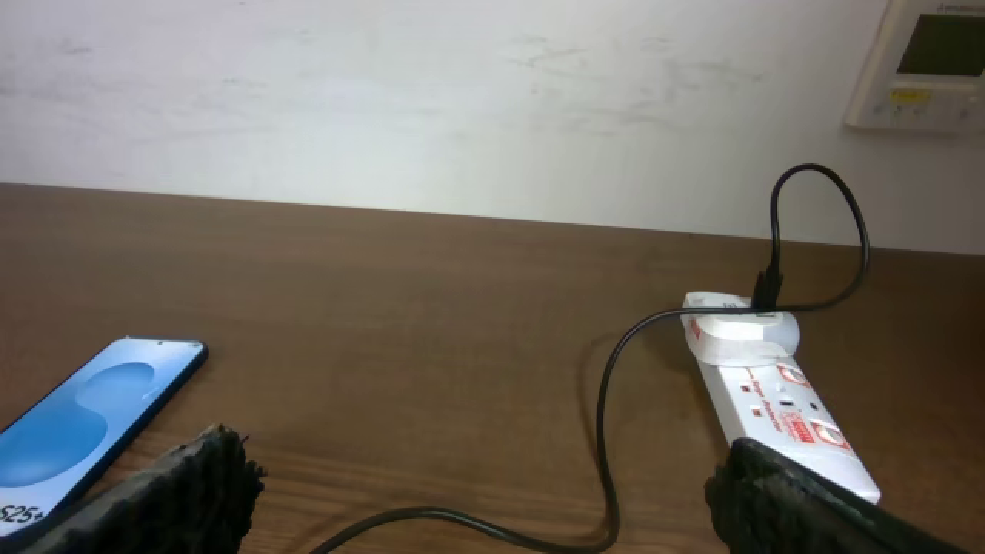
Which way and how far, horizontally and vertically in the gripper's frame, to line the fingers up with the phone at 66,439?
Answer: Move the gripper 25 cm to the left and 14 cm down.
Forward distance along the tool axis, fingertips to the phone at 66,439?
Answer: 15 cm ahead.
